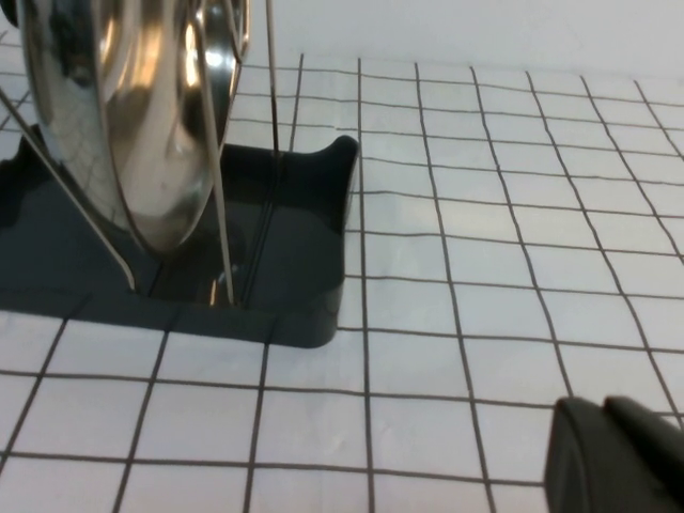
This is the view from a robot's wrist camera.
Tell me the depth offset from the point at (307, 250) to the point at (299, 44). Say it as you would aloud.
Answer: Eighteen centimetres.
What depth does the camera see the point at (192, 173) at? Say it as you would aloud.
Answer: Thirty-three centimetres.
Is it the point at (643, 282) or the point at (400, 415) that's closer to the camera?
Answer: The point at (400, 415).
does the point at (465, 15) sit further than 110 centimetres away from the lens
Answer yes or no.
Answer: No.
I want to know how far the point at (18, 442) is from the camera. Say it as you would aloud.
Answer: Twenty-seven centimetres.
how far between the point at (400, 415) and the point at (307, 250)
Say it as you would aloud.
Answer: Twelve centimetres.
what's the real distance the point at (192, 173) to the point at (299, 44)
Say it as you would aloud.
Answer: Twenty-eight centimetres.
